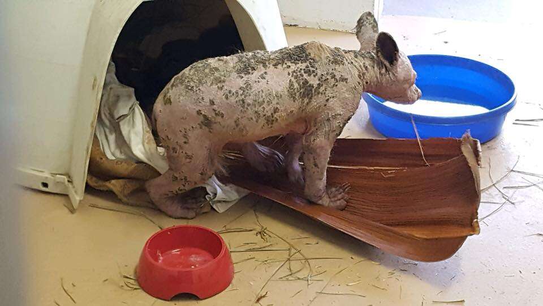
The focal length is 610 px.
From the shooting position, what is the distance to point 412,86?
2.19m

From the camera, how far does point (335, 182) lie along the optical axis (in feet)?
7.34

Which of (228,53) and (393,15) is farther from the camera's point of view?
(393,15)

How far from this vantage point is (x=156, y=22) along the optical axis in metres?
2.93

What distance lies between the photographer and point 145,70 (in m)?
2.81

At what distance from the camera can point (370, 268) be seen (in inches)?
77.0

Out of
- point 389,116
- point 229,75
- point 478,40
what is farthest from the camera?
point 478,40

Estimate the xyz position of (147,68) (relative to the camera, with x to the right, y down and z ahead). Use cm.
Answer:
(-57, -39, 282)

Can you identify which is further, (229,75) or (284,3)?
(284,3)

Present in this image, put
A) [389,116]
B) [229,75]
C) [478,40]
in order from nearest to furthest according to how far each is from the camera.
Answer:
[229,75]
[389,116]
[478,40]

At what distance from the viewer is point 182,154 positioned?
1962mm

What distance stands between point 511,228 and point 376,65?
767mm

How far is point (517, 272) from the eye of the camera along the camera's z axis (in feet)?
6.50

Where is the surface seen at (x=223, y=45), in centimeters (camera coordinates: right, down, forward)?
(-22, -49, 278)

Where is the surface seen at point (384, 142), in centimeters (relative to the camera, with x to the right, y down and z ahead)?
(42, -4, 227)

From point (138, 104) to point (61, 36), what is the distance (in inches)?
16.0

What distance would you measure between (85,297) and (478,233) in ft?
3.87

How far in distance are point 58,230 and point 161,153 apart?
444mm

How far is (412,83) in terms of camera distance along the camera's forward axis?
216 centimetres

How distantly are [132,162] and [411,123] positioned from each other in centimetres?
115

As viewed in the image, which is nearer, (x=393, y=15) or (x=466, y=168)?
(x=466, y=168)

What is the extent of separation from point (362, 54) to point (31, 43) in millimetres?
1133

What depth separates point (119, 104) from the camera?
2.29m
